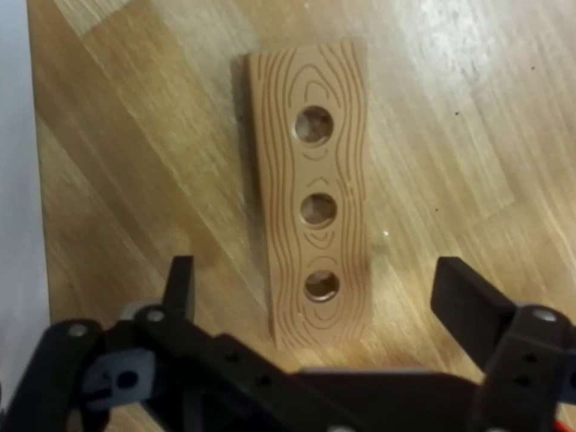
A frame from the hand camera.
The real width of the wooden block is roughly 4 centimeters.
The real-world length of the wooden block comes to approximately 11 centimeters.
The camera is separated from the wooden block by 15 centimeters.
